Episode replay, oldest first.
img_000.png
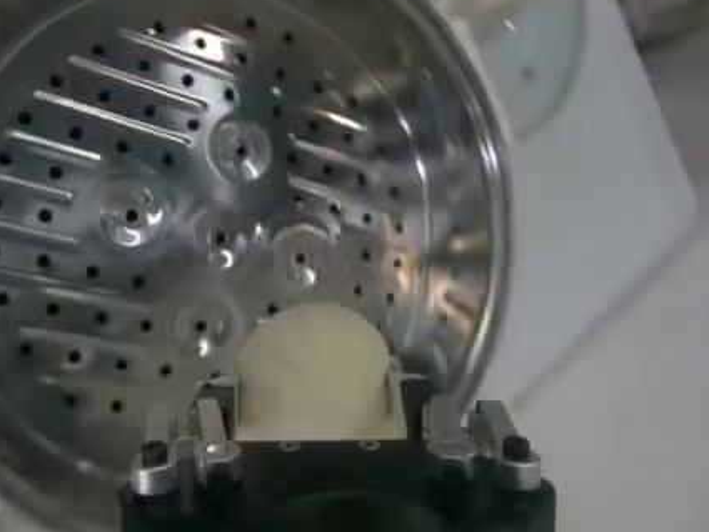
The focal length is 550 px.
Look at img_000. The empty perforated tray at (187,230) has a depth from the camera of 11.8 in.
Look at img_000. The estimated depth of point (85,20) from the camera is 10.5 in.
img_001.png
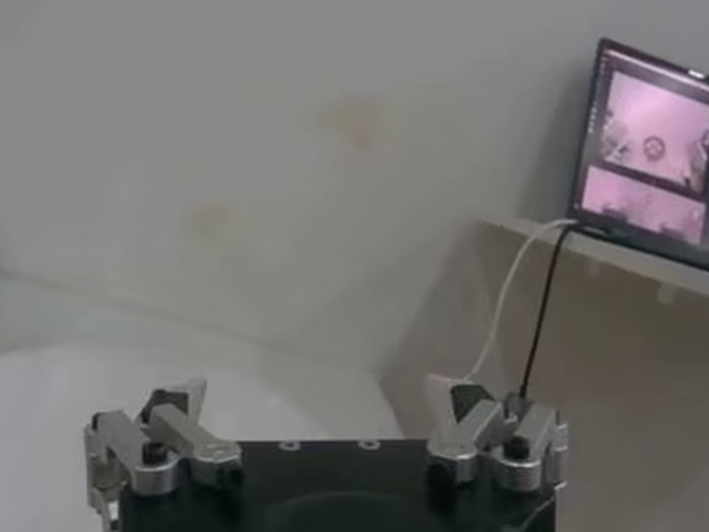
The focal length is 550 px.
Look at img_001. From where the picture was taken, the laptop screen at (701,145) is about 30.9 in away.
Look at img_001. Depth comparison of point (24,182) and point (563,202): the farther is point (563,202).
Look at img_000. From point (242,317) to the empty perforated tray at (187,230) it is 2.3 in.
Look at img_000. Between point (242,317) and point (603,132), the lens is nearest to point (242,317).
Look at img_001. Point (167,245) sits 27.7 in from the camera.
